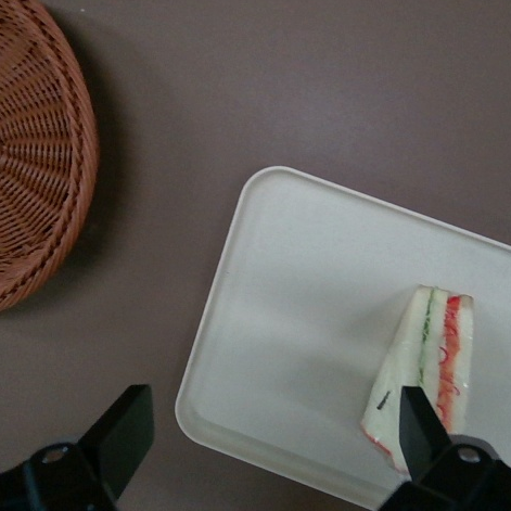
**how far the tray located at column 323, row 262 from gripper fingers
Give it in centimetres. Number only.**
21.0

